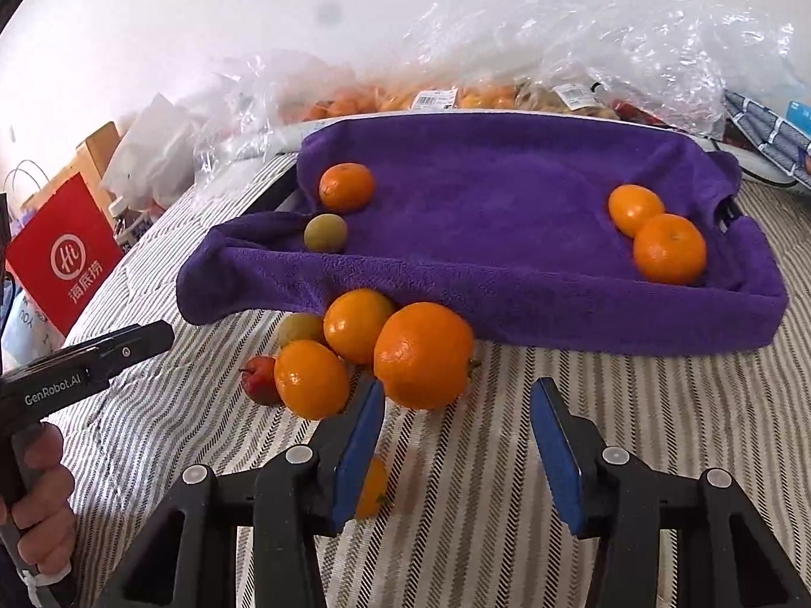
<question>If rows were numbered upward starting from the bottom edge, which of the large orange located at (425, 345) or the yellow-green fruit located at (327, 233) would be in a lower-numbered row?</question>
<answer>The large orange</answer>
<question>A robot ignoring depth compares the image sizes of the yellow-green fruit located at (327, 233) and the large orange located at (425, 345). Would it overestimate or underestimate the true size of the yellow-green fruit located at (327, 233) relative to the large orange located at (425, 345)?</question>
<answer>Underestimate</answer>
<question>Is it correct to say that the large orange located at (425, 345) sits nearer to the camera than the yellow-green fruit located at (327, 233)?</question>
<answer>Yes</answer>
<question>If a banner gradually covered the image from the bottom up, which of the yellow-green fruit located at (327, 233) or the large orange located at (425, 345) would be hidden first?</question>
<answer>The large orange</answer>
